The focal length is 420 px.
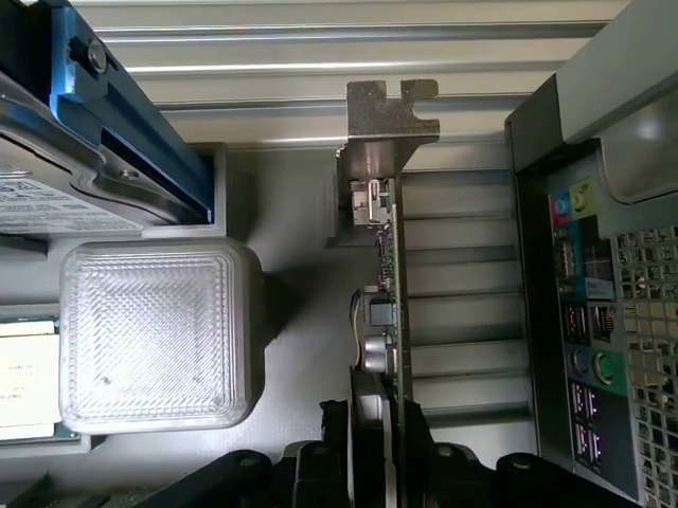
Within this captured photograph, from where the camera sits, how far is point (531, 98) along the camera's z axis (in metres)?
0.18

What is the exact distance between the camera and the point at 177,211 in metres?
0.15

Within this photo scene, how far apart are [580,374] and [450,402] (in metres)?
0.06

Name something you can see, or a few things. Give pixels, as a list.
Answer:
- gpu (389, 265)

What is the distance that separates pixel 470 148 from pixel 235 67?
12.9cm

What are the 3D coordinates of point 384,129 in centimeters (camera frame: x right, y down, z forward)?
(0.9, -2.7, 8.6)

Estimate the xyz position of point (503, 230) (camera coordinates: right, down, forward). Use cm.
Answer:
(8.5, -1.5, 21.3)

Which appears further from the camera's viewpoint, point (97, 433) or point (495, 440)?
point (495, 440)

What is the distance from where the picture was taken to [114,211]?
137mm

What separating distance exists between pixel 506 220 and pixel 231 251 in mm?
184

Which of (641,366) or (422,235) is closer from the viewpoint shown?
(641,366)

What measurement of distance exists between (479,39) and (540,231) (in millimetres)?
110

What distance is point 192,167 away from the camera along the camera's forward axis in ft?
0.48

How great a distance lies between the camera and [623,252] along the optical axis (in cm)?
15.2

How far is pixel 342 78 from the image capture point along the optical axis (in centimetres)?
21.7

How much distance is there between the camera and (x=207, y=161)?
16.4 cm

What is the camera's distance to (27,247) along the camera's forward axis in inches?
7.24

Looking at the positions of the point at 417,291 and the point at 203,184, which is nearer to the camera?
the point at 203,184
